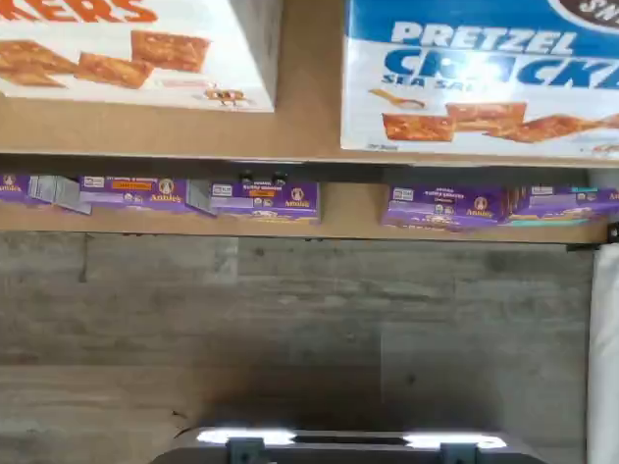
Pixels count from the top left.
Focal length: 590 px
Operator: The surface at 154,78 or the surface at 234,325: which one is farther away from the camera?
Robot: the surface at 234,325
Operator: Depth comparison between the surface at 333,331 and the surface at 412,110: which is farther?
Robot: the surface at 333,331
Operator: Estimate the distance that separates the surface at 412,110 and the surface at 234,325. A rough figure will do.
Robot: 835 millimeters
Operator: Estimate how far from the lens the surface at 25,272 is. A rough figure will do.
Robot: 1046 millimeters
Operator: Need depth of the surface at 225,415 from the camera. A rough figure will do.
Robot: 1005 millimeters
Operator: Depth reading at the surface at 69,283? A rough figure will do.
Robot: 1039 millimeters
